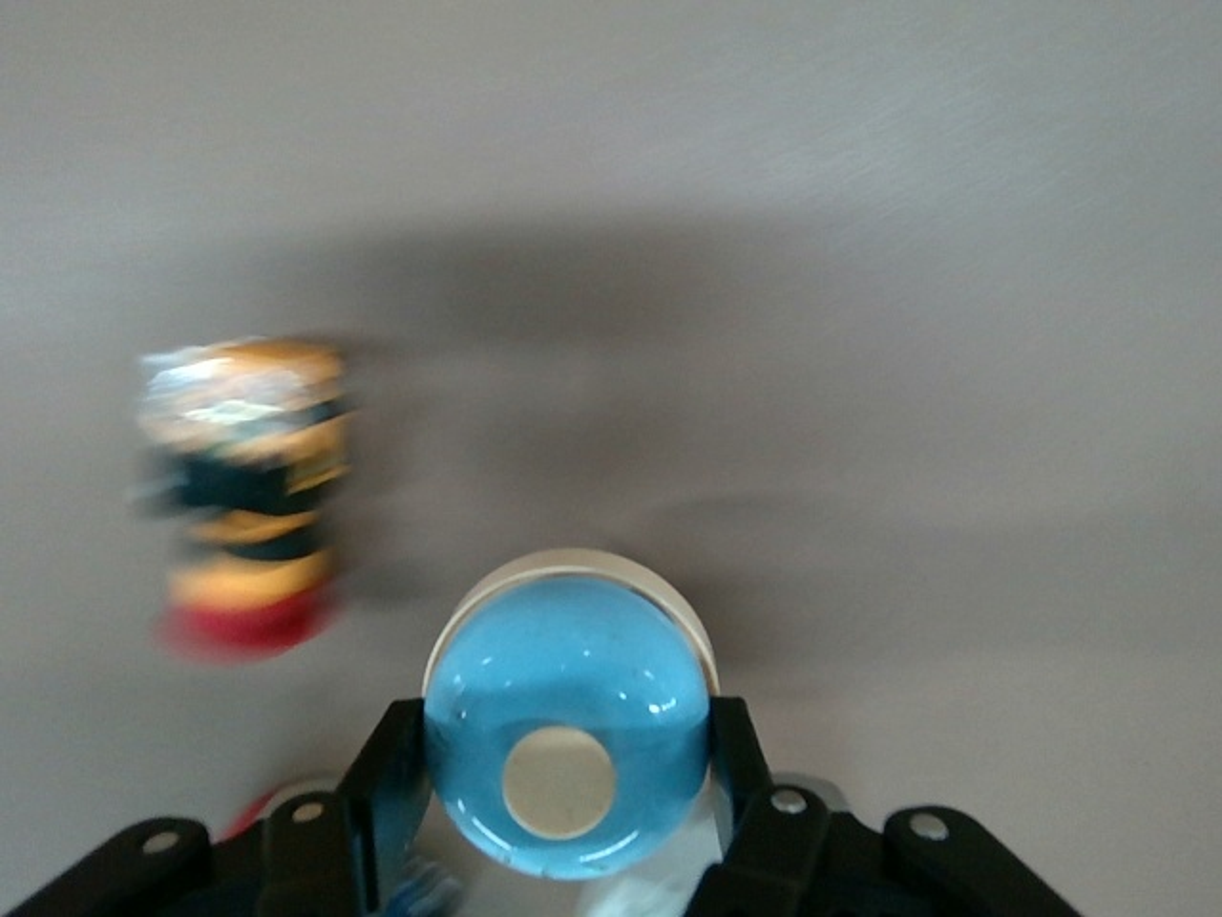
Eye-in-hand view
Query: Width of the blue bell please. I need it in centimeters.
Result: 5.3 cm.
